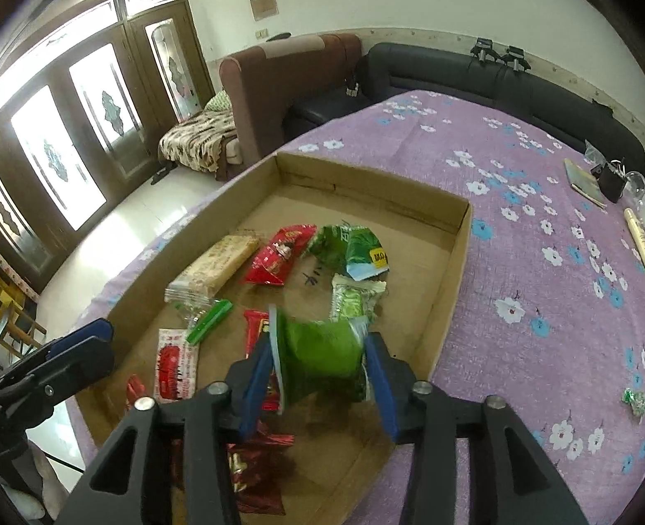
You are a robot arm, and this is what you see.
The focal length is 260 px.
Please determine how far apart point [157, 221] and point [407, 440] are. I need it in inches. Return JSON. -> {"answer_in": 83.0}
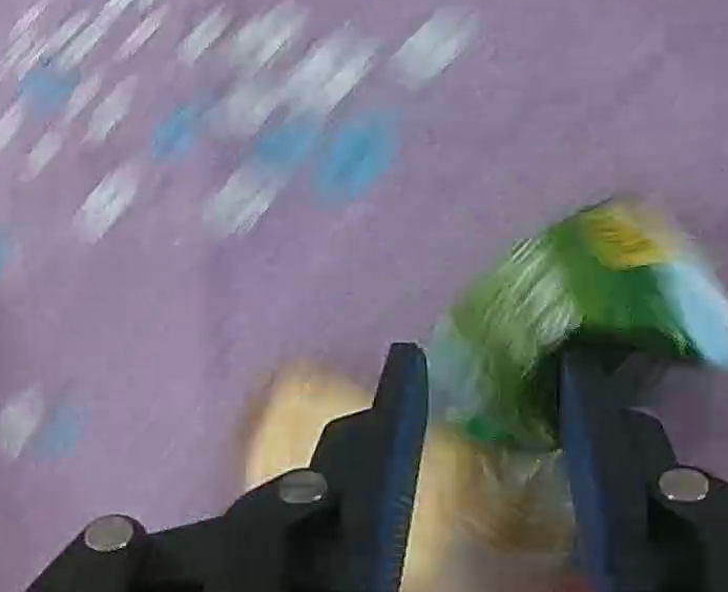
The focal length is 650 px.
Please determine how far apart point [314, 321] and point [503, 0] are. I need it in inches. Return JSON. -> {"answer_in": 4.3}
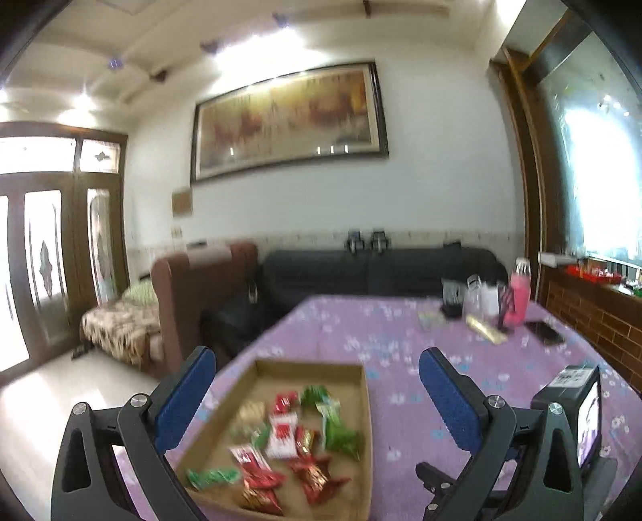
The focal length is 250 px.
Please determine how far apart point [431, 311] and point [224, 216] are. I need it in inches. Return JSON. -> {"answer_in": 79.3}
